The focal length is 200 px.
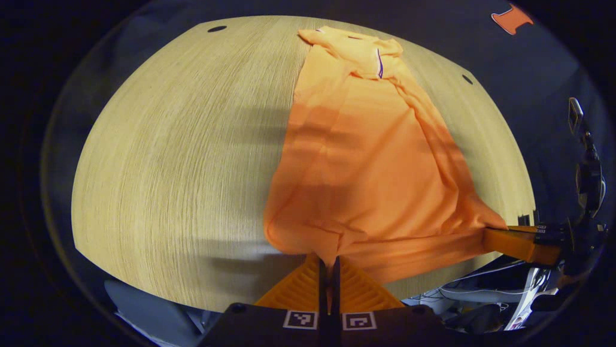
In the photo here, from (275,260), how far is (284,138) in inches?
5.85

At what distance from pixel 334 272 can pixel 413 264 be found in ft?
0.37

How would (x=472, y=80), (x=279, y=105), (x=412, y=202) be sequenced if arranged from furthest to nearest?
(x=472, y=80) → (x=279, y=105) → (x=412, y=202)

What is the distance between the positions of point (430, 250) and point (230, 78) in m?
0.39

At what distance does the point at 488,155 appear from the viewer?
277 millimetres

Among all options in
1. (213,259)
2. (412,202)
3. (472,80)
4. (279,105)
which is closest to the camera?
(213,259)

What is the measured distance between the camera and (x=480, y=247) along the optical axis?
0.17 m

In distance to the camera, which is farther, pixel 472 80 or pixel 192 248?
pixel 472 80

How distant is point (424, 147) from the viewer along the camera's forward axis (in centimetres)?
23.7

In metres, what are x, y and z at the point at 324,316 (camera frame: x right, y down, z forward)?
(0.005, 0.077, 0.067)

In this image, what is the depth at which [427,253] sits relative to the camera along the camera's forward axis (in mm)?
169

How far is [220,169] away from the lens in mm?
192

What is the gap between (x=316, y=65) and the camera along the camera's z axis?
28.5cm

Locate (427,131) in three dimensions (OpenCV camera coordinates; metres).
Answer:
(0.182, -0.077, 0.248)

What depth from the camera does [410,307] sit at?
0.06m

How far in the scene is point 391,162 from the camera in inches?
8.49

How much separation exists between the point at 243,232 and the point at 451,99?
0.51m

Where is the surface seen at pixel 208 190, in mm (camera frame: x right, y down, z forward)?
(-105, 18, 181)

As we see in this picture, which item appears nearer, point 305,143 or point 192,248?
point 192,248

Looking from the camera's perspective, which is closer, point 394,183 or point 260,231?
point 260,231

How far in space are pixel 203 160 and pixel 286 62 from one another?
0.768 feet

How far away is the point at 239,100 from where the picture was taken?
232 millimetres

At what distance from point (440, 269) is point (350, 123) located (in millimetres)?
249
